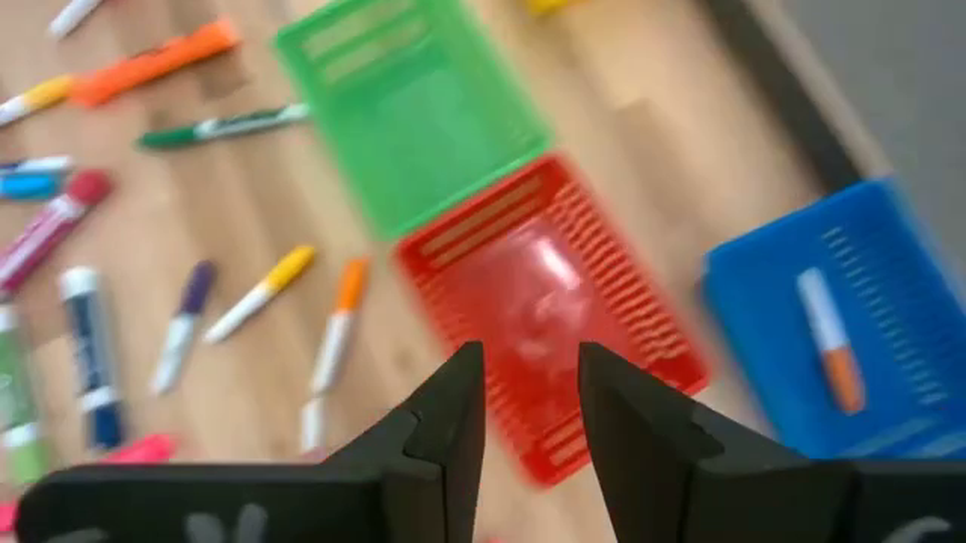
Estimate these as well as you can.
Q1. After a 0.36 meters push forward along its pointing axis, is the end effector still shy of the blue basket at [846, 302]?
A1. no

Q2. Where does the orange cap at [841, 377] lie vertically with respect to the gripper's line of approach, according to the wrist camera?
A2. 0.11 meters down

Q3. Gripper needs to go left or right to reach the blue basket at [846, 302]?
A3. right

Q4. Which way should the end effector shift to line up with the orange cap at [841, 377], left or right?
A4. right

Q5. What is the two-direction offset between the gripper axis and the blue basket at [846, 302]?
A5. 0.22 meters right, 0.07 meters down

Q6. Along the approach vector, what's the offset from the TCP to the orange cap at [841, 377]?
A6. approx. 0.16 meters

